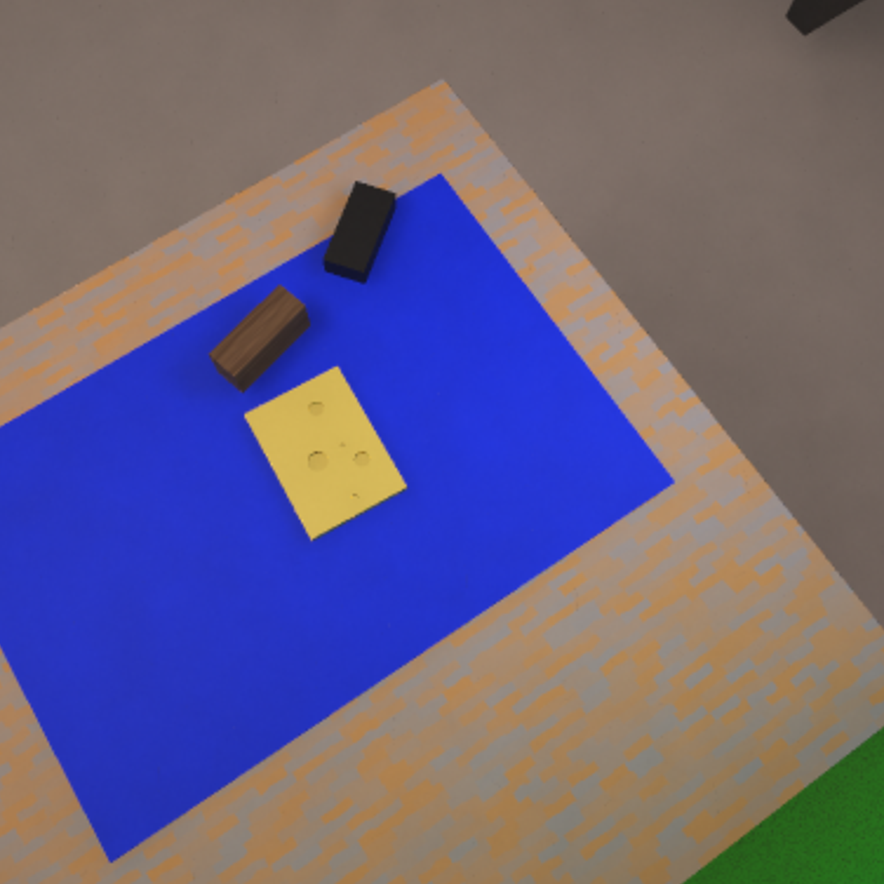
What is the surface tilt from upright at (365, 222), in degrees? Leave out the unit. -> 90
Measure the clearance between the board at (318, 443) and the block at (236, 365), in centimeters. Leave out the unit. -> 2.4
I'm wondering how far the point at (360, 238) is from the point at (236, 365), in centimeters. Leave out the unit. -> 19.4
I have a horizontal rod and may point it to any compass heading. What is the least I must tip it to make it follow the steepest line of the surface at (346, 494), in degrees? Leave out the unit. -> 1
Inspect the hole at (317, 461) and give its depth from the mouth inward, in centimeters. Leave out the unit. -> 0.6
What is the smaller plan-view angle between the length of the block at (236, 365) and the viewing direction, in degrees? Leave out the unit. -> 38
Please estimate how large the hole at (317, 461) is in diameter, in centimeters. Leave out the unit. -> 2.0
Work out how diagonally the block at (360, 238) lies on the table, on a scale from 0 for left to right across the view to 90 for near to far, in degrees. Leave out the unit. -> 71
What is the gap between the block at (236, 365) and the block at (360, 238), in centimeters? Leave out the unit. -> 5.6
